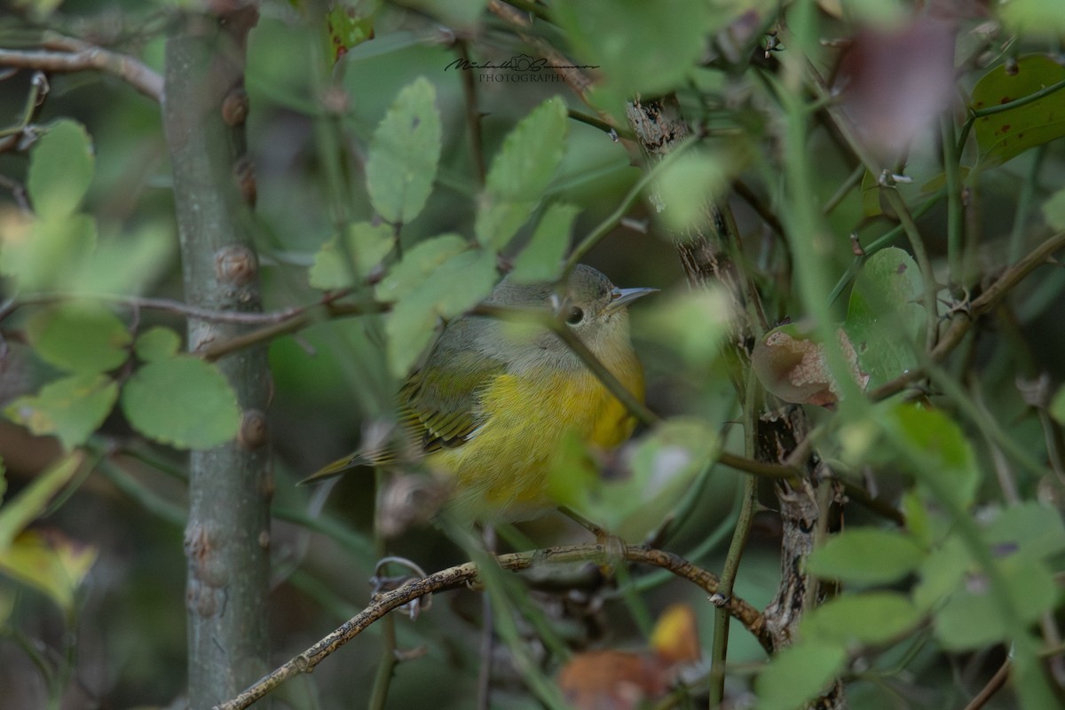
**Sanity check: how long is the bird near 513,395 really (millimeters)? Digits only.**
106

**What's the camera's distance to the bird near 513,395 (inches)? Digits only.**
17.2

